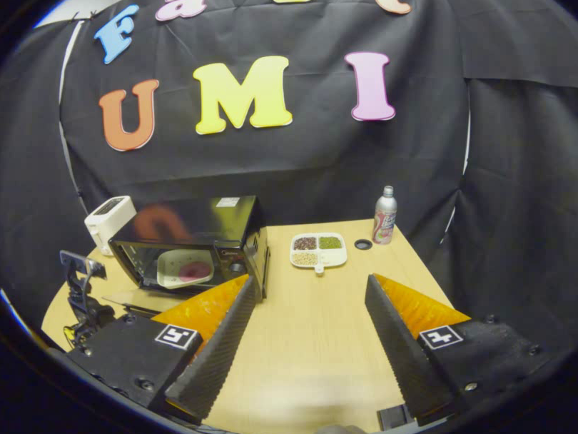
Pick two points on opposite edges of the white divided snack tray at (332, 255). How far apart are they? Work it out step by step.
Actual span ≈ 15.7 cm
Opposite edges: (290, 250), (345, 250)
Span in pixels = 345 - 290 = 55 px
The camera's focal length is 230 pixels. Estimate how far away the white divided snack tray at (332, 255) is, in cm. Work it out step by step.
Depth = focal length × actual span / span in pixels = 230 × 15.7 / 55 = 65.7 cm
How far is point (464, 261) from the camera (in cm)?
80.0
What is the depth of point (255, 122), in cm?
74.4
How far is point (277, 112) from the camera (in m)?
0.736
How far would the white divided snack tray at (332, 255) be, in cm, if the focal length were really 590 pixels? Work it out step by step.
Depth = focal length × actual span / span in pixels = 590 × 15.7 / 55 = 168.4 cm
